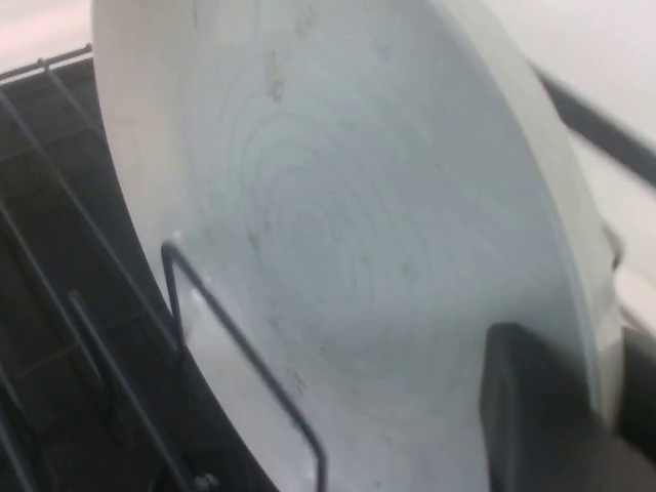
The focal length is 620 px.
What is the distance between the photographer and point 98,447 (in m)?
0.251

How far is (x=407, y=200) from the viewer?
0.135 m

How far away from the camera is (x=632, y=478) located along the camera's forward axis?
66 millimetres

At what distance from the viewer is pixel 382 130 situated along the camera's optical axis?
0.133m

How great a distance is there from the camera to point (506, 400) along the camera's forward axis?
0.299 feet

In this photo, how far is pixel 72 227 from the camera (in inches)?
12.36

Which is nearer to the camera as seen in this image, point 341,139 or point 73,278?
point 341,139

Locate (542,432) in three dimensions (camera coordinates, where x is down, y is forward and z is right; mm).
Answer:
(22, 77, 28)

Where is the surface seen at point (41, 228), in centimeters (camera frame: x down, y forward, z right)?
(-1.3, 31.4, -14.0)

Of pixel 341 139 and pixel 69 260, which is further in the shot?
pixel 69 260

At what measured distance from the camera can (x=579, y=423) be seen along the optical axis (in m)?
0.079

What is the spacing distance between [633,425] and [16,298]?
0.884 feet

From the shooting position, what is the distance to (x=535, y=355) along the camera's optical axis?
0.327 ft

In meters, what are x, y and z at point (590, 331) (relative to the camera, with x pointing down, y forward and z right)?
(0.012, 0.097, 0.042)

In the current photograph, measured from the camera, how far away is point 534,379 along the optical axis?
9.1 centimetres

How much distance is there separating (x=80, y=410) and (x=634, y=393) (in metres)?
0.224

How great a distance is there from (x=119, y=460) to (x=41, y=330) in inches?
2.89

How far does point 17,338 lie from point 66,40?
20.4 centimetres

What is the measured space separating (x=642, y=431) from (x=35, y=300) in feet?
0.867
